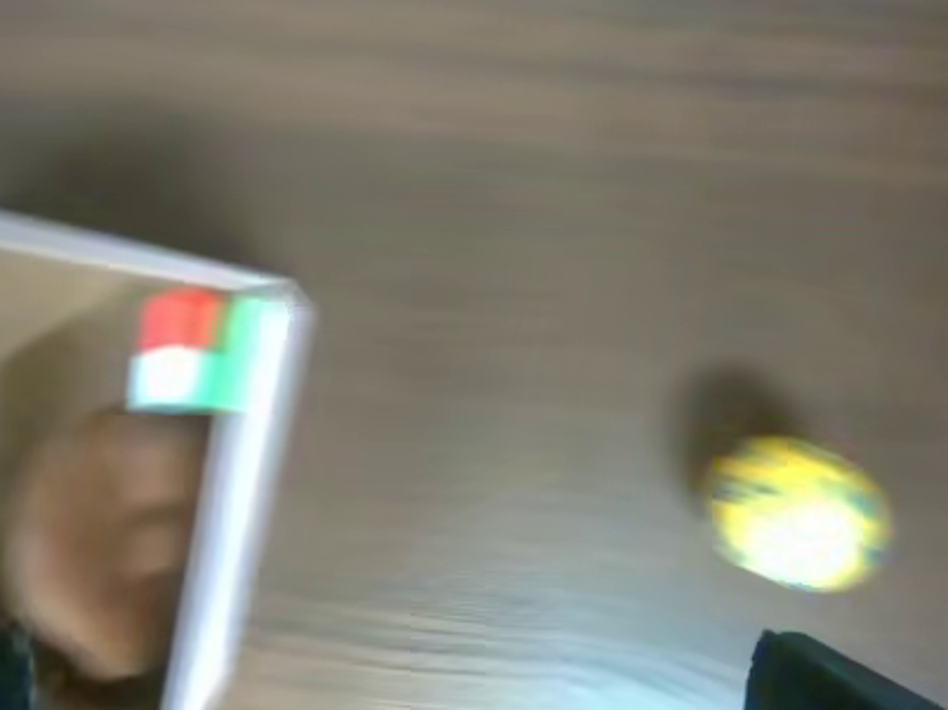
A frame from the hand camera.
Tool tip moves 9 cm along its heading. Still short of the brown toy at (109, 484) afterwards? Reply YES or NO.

YES

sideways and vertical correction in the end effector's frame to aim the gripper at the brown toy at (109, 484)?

12.4 cm left, 10.0 cm down

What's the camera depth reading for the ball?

33.5 cm

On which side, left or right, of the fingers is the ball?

right

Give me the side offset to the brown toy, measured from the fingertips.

12.4 cm left

